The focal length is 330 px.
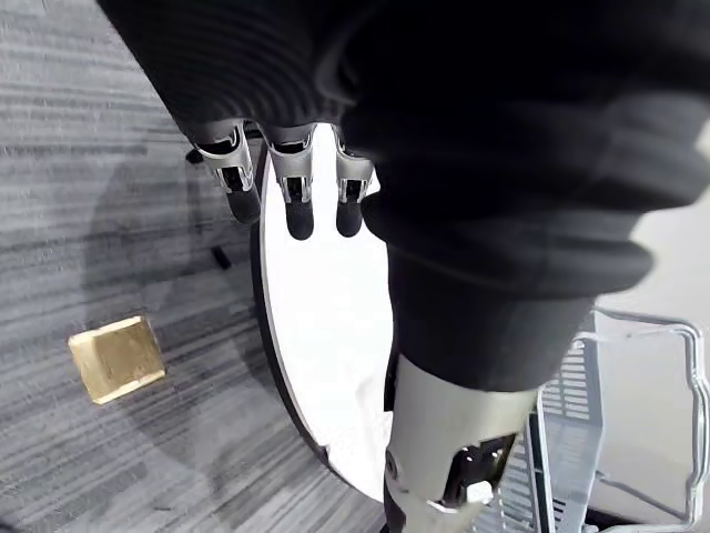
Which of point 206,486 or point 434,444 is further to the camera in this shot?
point 206,486

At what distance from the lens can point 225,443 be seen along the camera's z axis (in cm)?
65.8

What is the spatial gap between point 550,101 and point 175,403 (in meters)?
0.699

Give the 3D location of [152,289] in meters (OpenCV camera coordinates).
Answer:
(-0.359, 0.018, 0.574)

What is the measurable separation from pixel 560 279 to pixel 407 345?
0.032m

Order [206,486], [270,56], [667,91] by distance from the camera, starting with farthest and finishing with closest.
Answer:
[206,486] > [270,56] > [667,91]

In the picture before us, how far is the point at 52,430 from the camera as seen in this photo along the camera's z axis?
475 mm

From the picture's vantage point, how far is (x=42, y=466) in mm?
464

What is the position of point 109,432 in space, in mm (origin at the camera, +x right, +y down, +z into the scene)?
(-393, 237, 523)

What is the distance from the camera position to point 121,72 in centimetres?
54.7

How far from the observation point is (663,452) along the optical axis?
2.728 ft

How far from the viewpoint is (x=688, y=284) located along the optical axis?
0.718 metres

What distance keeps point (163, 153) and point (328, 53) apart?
66.2 centimetres

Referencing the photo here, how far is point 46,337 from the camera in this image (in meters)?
0.474

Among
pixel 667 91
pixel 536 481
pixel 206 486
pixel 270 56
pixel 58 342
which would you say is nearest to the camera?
pixel 667 91

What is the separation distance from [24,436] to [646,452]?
1.272 meters

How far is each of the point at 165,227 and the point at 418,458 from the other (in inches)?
25.30

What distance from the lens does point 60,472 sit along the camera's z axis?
0.477 metres

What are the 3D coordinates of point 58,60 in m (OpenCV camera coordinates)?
(-0.448, -0.321, 0.487)

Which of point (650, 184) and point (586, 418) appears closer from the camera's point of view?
point (650, 184)

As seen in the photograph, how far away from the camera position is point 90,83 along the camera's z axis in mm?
517

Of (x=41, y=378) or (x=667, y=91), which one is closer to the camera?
(x=667, y=91)

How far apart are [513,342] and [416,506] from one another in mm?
49
